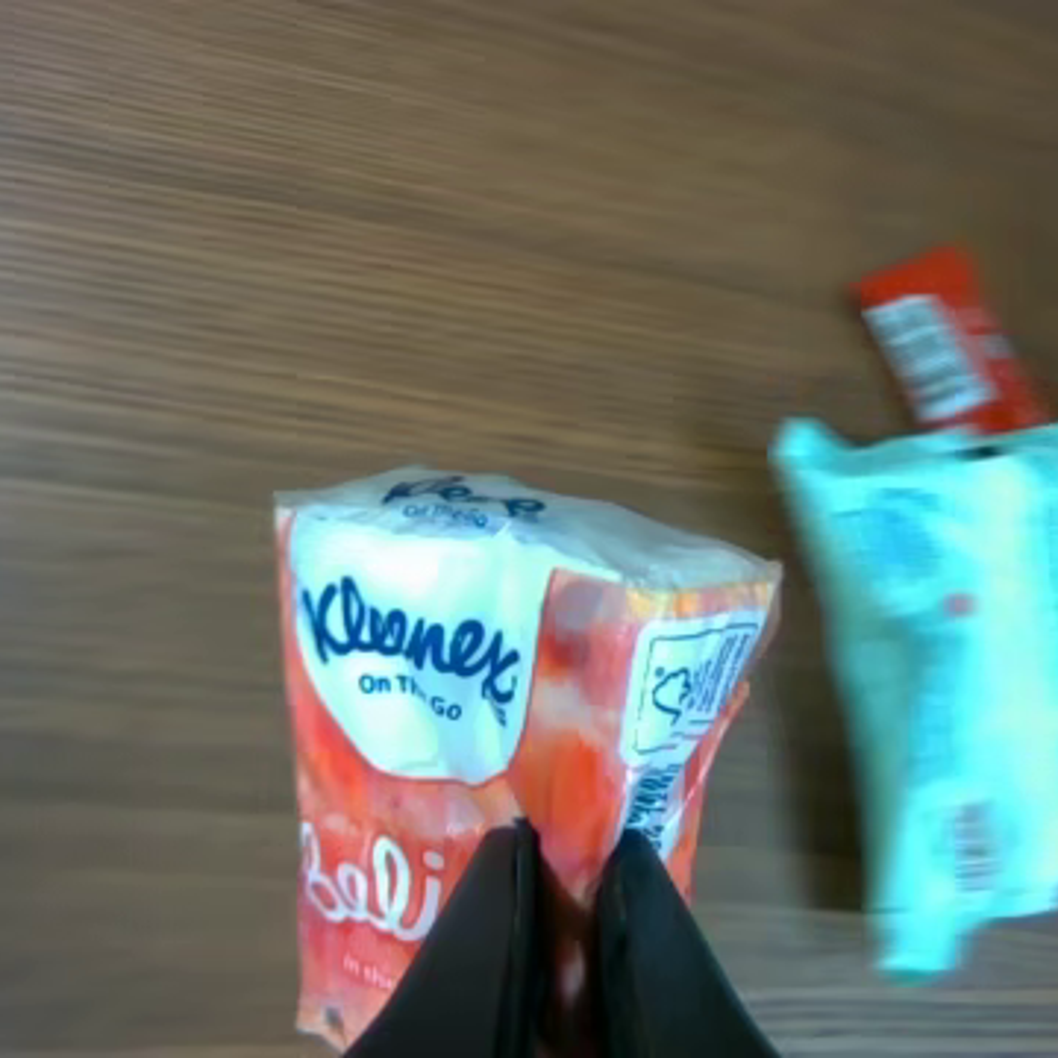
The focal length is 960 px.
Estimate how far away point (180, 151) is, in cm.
21.0
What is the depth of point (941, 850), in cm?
21.4
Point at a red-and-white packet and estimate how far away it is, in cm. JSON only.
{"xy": [921, 298], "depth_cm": 24.7}
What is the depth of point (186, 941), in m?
0.194
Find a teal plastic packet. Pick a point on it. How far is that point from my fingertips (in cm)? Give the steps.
Where the fingertips would meet: pixel (567, 876), depth ~ 9.5 cm
Teal plastic packet: pixel (962, 542), depth ~ 21.2 cm
Ahead = object depth - fingertip depth = 21.2 - 9.5 = 11.7 cm
Right of the fingertips ~ 8.8 cm
Down from the fingertips ~ -3.1 cm
Straight-line distance = sqrt(ahead**2 + right**2 + down**2) = sqrt(11.7**2 + 8.8**2 + (-3.1)**2) = 15.0 cm
